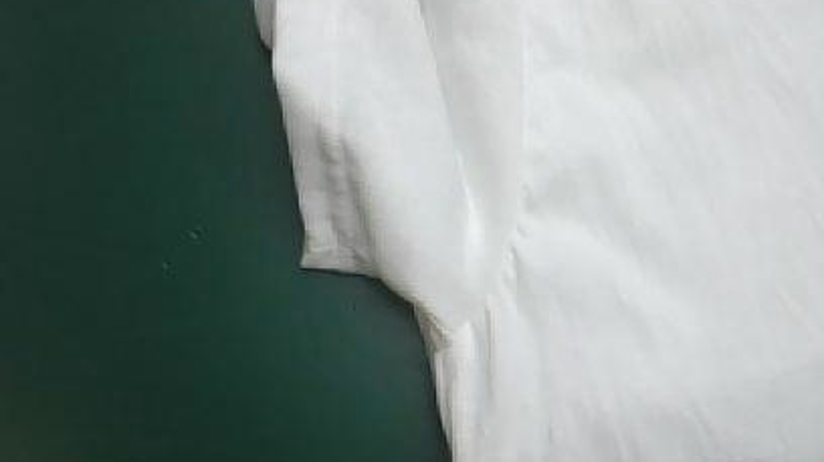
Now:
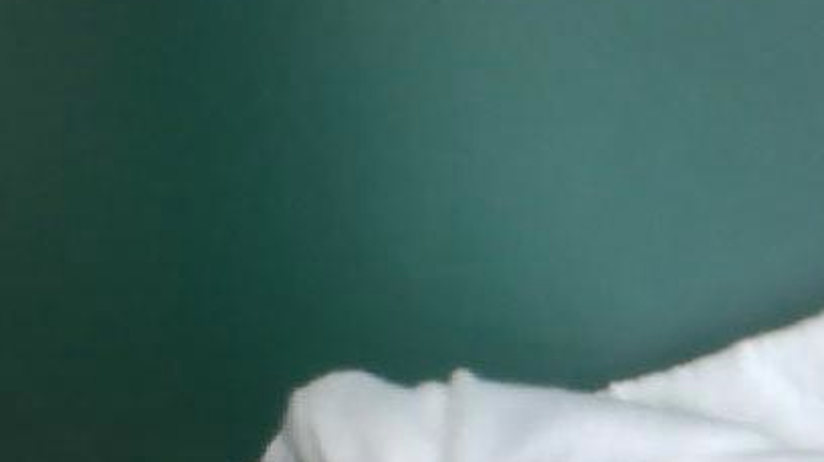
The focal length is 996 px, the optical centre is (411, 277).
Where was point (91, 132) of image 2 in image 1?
out of view
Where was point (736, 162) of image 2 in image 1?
out of view
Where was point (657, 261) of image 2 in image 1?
out of view
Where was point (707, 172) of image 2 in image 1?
out of view
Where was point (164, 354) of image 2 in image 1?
out of view
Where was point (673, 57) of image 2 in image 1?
out of view
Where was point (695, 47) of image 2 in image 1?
out of view
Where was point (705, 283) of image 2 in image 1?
out of view
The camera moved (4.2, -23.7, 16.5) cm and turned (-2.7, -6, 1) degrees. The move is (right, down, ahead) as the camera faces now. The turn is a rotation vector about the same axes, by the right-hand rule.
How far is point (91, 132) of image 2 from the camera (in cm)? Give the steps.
Match in image 1: out of view, so can't triangulate
Depth ≈ 19.3 cm
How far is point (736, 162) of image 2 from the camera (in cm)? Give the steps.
Match in image 1: out of view, so can't triangulate
Depth ≈ 18.3 cm
